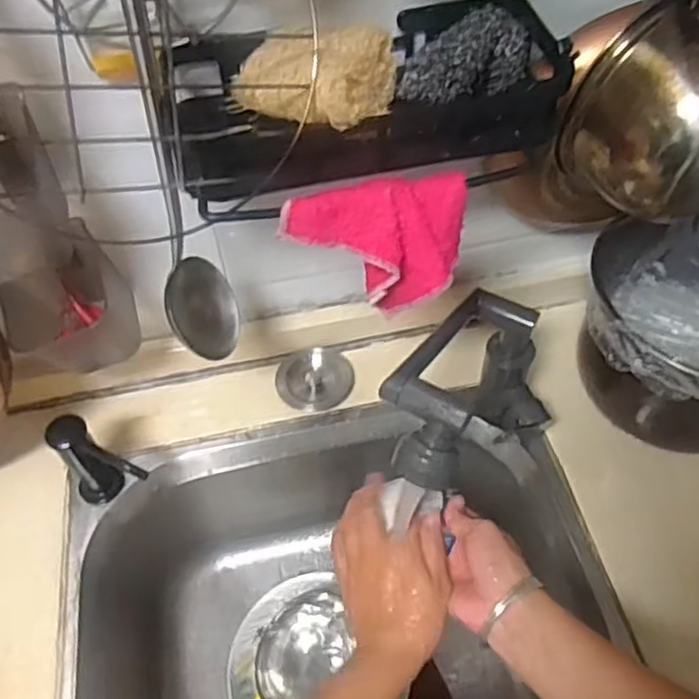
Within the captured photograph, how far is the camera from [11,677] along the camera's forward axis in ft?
2.001

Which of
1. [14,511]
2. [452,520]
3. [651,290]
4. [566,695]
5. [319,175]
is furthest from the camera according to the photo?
[14,511]

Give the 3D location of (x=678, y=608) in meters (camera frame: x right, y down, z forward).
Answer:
(0.301, 0.237, 0.626)

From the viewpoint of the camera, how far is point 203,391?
790mm

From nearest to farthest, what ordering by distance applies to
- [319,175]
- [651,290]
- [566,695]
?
[566,695], [319,175], [651,290]

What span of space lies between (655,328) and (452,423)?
24.7cm

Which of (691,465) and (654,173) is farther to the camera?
(691,465)

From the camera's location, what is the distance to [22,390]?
71.4 cm

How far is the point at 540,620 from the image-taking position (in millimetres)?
473

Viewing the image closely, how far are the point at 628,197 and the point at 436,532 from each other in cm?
29.9

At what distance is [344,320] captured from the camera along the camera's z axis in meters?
0.811

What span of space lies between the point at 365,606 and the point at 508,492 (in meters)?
0.265

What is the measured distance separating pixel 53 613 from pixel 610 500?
0.553 metres

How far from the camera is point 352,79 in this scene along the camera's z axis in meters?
0.449

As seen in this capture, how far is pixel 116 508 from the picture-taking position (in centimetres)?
70.0

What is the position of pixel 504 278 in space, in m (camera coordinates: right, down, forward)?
(0.187, -0.085, 0.827)

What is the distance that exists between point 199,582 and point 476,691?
348 millimetres

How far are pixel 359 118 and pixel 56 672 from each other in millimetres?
541

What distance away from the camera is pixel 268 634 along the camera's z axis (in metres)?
0.722

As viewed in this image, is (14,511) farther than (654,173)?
Yes

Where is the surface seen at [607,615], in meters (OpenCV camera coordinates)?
(0.235, 0.243, 0.624)

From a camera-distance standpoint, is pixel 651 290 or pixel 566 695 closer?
pixel 566 695

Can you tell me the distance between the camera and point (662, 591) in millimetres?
635
